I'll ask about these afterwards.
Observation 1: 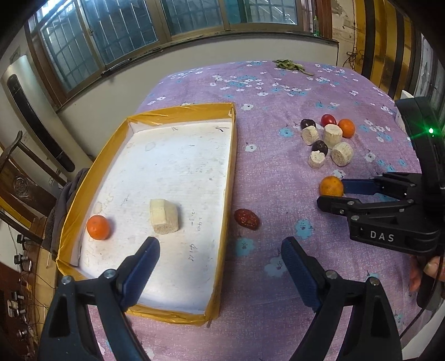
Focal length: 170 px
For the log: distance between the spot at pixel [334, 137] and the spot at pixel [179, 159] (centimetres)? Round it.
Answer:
25 centimetres
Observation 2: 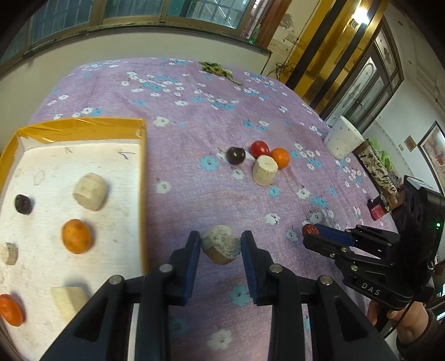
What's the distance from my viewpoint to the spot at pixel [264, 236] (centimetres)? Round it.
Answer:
19 centimetres
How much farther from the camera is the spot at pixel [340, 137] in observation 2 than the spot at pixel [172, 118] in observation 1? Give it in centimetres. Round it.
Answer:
5 centimetres
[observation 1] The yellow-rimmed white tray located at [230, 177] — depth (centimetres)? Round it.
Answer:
18 centimetres
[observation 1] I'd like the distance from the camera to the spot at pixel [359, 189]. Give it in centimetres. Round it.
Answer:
16 centimetres
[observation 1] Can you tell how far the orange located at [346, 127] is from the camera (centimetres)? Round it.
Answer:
22 centimetres
